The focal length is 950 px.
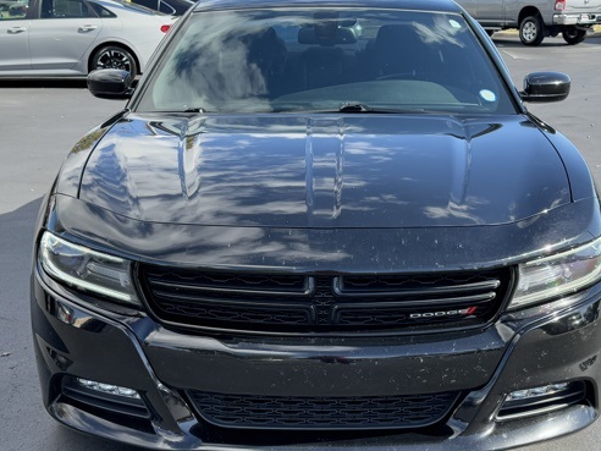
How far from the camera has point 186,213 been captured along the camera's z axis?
294 cm

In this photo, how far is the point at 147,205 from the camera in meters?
3.00

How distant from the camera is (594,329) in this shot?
2.89m

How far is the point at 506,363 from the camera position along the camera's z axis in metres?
2.74

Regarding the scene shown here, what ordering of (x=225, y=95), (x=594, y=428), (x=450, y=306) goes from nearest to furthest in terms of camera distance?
(x=450, y=306), (x=594, y=428), (x=225, y=95)

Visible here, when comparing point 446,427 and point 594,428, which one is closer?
point 446,427

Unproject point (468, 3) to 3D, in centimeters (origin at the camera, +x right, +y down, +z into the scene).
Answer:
(533, -705, 3012)

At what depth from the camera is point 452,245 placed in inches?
109

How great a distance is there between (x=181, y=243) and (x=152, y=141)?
0.92 metres

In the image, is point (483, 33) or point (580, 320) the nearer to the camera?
point (580, 320)

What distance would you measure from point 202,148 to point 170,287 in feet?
2.73

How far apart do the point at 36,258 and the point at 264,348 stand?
88 cm

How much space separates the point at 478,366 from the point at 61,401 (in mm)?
1300

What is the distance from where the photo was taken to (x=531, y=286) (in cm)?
280

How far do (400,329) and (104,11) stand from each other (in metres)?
13.7

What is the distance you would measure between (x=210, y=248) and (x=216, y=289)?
0.39 feet

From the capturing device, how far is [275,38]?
455cm

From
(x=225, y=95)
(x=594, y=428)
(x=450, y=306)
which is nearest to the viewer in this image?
(x=450, y=306)

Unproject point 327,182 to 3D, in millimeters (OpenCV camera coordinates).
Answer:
(90, -140, 3101)

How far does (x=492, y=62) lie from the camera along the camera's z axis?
14.6 ft

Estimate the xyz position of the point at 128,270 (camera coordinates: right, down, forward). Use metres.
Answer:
(-0.51, 0.13, 2.82)

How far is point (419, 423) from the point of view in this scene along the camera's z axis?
110 inches

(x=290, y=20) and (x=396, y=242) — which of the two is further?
(x=290, y=20)
